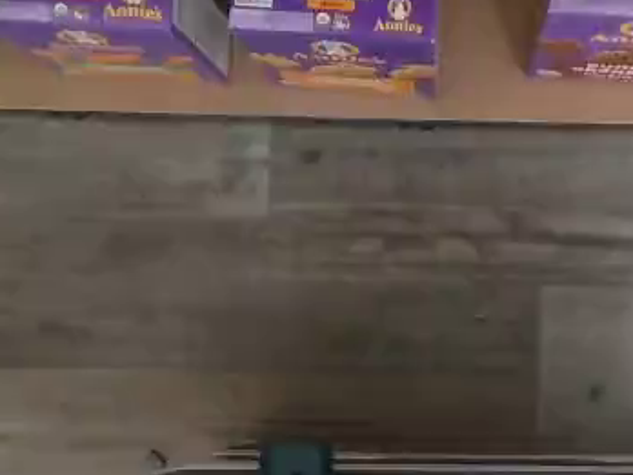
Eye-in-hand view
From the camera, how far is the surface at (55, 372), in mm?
1021 mm
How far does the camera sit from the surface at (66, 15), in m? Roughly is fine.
0.75 m
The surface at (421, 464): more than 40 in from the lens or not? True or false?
false
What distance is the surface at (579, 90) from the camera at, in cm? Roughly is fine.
91 cm
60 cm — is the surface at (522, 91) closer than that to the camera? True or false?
false
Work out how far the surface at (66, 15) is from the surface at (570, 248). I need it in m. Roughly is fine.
0.47 m
